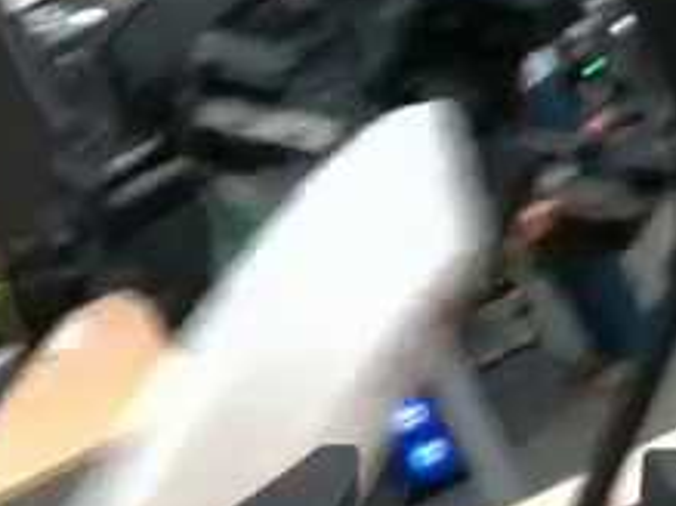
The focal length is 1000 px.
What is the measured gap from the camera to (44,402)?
2.54 metres

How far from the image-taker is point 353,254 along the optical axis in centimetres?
22.2

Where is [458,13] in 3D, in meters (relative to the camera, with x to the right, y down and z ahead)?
(0.044, -0.084, 0.360)

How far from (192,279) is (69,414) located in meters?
1.82

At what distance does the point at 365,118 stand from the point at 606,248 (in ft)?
0.40

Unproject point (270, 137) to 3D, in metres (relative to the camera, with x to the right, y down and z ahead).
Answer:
(-0.025, -0.043, 0.385)

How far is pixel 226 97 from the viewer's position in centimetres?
37.5

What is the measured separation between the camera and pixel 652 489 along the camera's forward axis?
3.78 inches

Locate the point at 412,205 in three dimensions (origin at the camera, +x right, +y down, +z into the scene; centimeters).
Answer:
(1.8, -1.1, 23.2)

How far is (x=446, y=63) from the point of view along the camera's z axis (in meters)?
0.38

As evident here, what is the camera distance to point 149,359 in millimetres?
2450

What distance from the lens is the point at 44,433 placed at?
2.25 meters

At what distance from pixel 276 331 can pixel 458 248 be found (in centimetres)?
5.2

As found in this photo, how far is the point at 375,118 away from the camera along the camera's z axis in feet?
1.21

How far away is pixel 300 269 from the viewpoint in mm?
219
